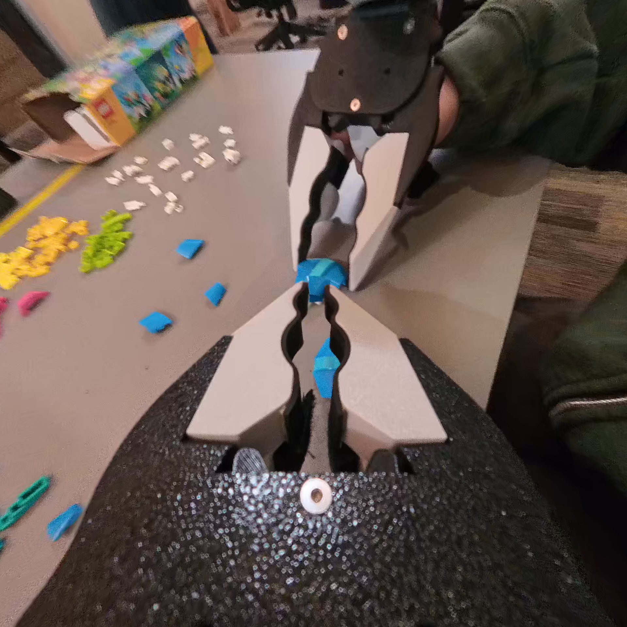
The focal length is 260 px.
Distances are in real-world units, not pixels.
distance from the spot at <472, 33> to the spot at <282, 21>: 102.8 inches
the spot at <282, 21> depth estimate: 75.2 inches
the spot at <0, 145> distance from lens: 51.8 inches
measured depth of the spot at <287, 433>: 2.9 inches
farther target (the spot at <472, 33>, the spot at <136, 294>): The spot at <136, 294>
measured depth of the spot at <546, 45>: 7.1 inches
